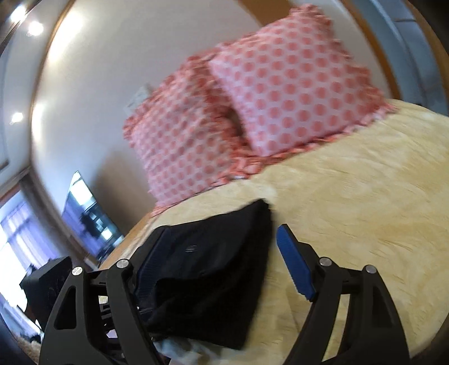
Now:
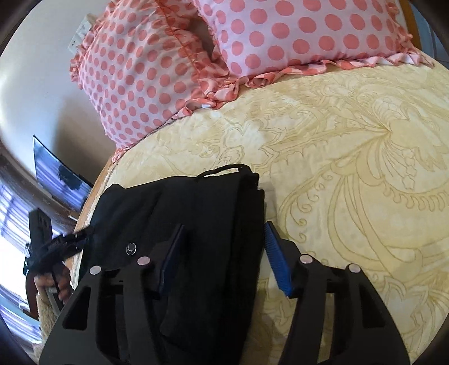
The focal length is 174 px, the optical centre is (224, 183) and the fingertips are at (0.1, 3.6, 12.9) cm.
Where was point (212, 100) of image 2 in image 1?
[243, 173]
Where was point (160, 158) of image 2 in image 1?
[204, 210]
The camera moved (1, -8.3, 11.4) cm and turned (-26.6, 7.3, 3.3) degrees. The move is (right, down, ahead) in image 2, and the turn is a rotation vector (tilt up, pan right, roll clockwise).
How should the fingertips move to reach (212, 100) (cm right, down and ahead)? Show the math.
Same point in image 1: (243, 173)
Lens distortion: too large to triangulate
Depth by eye ≈ 29.4 cm
Right of the camera ≈ -2.3 cm
Down from the camera ≈ -15.3 cm
Offset = (right, down, depth) - fingertips = (-2.3, -15.3, 29.4) - (0.1, 3.6, 12.9) = (-2.4, -18.9, 16.5) cm
Would closing now pinch that exact spot? no
